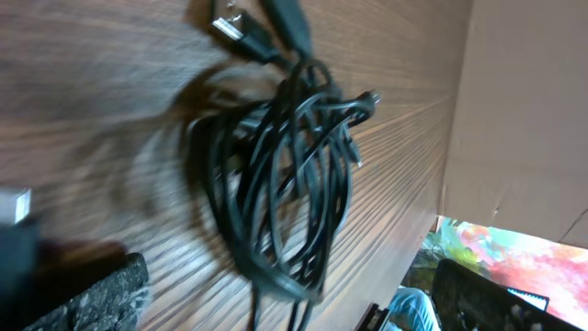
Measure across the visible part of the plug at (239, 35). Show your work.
Physical span ≈ 1.3 cm
Endpoints: (231, 45), (254, 19)
Apparent span = √((254 - 231)² + (45 - 19)²) = 35 px
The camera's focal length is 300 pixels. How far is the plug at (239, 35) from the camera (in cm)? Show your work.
Distance from the camera = focal length · physical span / apparent span = 300 · 1.3 / 35 = 11.1 cm
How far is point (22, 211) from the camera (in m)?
0.070
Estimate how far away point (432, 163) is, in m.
0.493
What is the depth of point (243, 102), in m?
0.124
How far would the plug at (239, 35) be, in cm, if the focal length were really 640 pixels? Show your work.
Distance from the camera = focal length · physical span / apparent span = 640 · 1.3 / 35 = 23.8 cm
